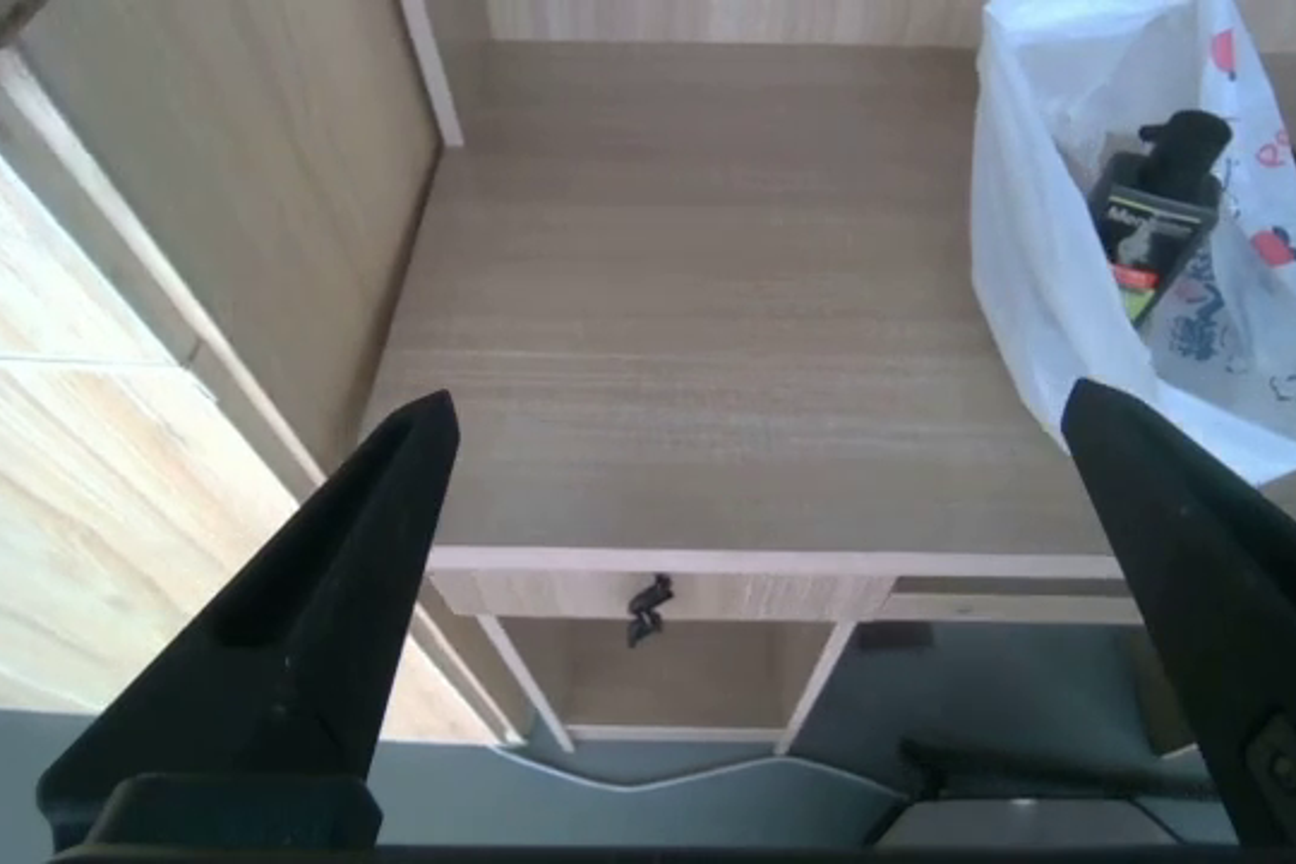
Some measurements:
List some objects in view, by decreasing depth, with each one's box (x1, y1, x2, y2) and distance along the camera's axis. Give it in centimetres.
1. wooden drawer: [480, 617, 854, 754], 96.1 cm
2. wooden drawer: [432, 571, 893, 622], 49.8 cm
3. black bottle: [1090, 110, 1231, 326], 42.4 cm

